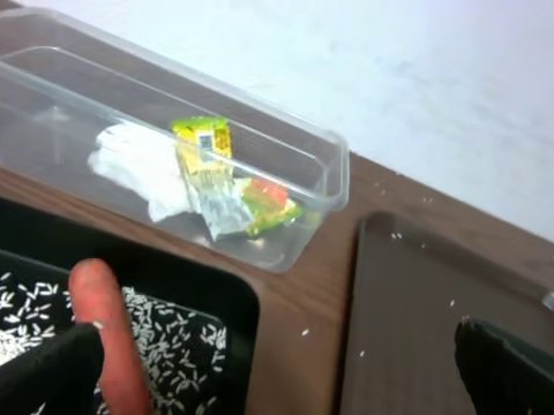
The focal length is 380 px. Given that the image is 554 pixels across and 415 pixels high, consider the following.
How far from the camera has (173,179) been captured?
11.30 inches

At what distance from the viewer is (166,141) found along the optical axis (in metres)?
0.264

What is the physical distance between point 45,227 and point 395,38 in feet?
1.559

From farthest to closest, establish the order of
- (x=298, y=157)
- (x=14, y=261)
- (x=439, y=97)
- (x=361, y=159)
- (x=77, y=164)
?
(x=361, y=159) → (x=439, y=97) → (x=298, y=157) → (x=77, y=164) → (x=14, y=261)

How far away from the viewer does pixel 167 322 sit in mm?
261

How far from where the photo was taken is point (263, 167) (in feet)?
1.323

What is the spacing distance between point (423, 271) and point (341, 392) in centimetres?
20.1

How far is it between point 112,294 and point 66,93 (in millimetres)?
137

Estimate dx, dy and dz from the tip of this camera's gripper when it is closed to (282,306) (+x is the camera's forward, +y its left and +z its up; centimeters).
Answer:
(21.7, -0.4, -4.8)

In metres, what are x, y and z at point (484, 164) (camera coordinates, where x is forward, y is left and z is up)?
(0.580, -0.324, 0.068)

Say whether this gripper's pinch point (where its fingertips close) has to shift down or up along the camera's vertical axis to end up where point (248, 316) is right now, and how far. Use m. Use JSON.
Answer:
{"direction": "down", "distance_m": 0.041}

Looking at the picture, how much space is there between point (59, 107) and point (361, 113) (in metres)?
0.423

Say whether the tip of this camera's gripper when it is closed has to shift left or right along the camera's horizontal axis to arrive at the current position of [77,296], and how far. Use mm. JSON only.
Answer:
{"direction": "left", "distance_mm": 120}

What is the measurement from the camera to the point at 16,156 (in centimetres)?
30.2

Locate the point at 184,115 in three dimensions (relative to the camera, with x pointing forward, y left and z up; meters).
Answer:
(0.386, 0.095, 0.094)

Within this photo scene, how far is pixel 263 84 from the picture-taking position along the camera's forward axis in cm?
57.6

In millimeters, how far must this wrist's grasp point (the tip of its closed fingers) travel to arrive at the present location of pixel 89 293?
174

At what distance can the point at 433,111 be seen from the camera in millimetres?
550

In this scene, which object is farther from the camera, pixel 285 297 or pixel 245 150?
pixel 245 150

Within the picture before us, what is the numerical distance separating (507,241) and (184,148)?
1.704ft

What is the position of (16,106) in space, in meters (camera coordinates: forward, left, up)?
(0.272, 0.189, 0.073)

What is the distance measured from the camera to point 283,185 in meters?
0.270

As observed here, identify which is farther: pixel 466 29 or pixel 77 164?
pixel 466 29

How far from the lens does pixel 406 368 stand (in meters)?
0.306

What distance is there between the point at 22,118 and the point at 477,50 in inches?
20.79

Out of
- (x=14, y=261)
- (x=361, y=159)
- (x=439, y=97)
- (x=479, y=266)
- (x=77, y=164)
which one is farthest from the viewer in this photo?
(x=361, y=159)

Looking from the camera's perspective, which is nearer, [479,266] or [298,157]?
[298,157]
